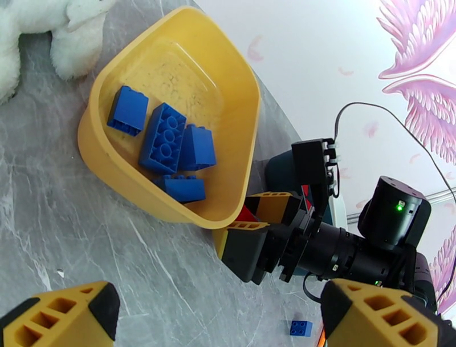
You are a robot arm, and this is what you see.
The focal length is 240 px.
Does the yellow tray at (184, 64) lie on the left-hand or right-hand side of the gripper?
left

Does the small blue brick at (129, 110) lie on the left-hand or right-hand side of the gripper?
left

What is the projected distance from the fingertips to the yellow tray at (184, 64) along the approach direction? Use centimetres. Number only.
27.8

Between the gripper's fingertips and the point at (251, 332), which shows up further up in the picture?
the gripper's fingertips

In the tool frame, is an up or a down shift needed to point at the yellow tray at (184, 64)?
up

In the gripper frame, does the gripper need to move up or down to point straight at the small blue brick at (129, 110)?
up

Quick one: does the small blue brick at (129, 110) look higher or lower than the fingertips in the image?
higher

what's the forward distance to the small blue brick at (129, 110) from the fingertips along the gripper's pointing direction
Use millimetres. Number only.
146

